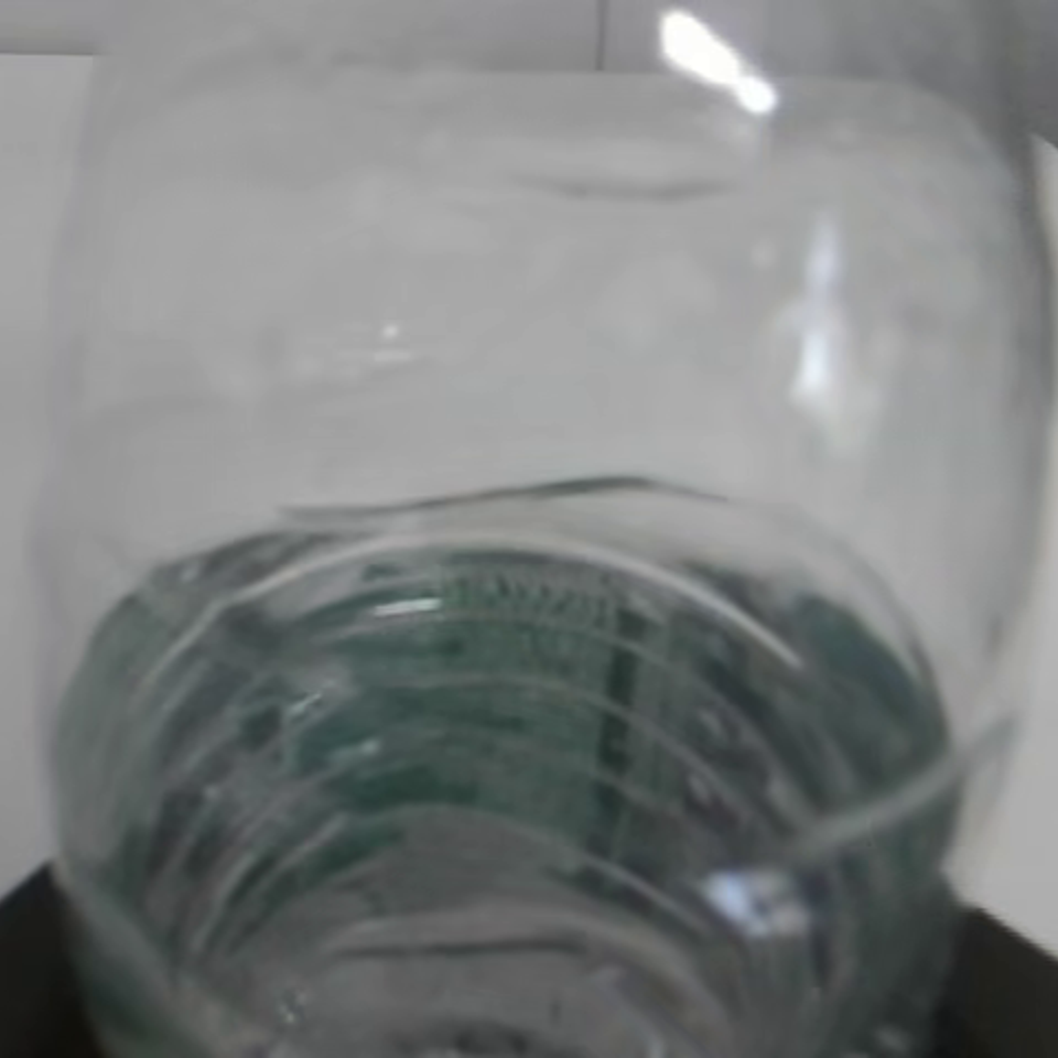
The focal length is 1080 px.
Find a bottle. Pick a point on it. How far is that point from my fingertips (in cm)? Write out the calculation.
Where the fingertips would meet: pixel (470, 813), depth ≈ 12.0 cm
Bottle: pixel (534, 441), depth ≈ 29.4 cm
Forward = object depth - fingertip depth = 29.4 - 12.0 = 17.4 cm
Right of the fingertips ≈ 2.1 cm
Down from the fingertips ≈ -4.9 cm
Distance = √(forward² + right² + down²) = √(17.4² + 2.1² + (-4.9)²) = 18.2 cm
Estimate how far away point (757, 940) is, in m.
0.101
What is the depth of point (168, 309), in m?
0.349
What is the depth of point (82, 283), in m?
0.363
